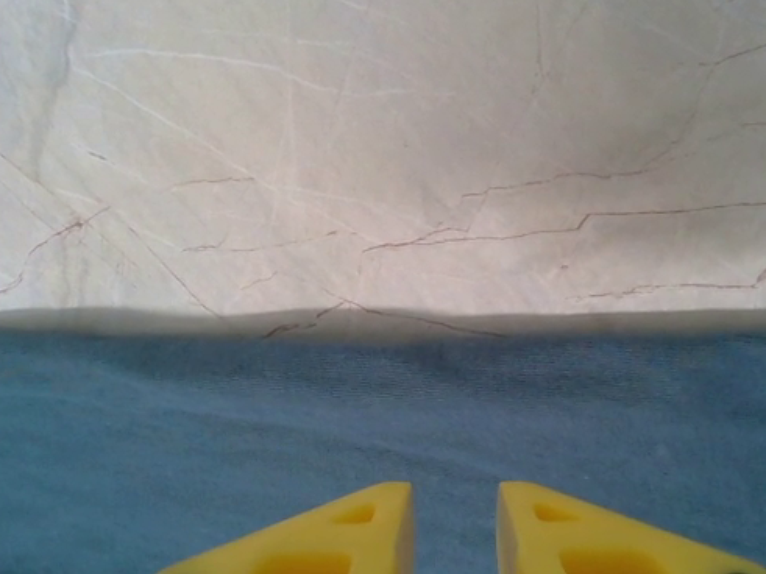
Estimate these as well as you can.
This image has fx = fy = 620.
Should the jaws be shifted right to match up with the blue fabric located at (113, 456)? Reply YES or NO. -> NO.
What is the distance between the camera and the blue fabric located at (113, 456)? -> 20.1 cm.
